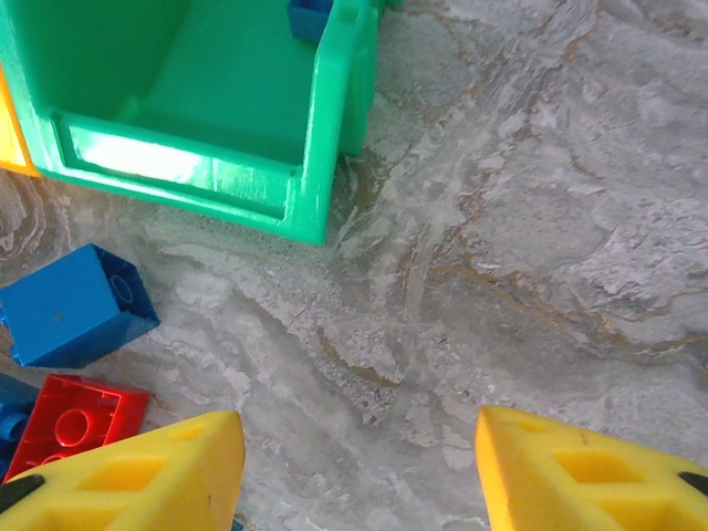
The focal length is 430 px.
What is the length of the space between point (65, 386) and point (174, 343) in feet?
0.13

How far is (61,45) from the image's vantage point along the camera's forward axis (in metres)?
0.16

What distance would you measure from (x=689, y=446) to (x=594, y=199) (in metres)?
0.10

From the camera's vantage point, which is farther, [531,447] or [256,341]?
[256,341]

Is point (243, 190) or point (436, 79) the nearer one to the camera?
point (243, 190)

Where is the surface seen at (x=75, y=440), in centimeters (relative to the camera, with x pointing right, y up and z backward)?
(-10.2, -6.4, -15.6)

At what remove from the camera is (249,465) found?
0.555 ft

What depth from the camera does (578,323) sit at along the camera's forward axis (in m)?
0.18

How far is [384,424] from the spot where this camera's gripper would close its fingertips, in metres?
0.08

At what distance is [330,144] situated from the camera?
141 mm

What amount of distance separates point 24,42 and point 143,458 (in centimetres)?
15.0

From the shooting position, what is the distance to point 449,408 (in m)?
0.17

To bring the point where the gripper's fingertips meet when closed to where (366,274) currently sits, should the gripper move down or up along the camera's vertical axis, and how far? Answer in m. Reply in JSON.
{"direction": "up", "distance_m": 0.032}

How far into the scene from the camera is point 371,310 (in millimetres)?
183

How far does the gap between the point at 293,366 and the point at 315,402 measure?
0.02 metres

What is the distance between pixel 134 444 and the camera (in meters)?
0.07

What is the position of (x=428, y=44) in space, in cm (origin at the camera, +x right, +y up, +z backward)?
(3.7, 11.2, -21.8)

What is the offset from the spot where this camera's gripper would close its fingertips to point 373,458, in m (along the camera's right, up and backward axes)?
(0.006, -0.040, -0.074)

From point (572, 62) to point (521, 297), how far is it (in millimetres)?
123

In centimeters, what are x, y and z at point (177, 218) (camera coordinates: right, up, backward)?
(-8.2, 2.2, -19.9)

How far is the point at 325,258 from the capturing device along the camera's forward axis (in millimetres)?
190

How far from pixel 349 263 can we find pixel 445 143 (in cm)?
7.4

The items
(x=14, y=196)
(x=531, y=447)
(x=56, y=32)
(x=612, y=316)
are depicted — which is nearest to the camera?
(x=531, y=447)

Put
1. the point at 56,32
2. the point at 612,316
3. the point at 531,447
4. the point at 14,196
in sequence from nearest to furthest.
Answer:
the point at 531,447 < the point at 56,32 < the point at 612,316 < the point at 14,196

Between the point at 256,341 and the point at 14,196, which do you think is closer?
the point at 256,341

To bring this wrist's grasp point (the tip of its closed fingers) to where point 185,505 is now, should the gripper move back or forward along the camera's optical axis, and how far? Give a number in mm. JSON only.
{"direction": "back", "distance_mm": 29}

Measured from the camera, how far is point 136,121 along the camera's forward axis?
205mm
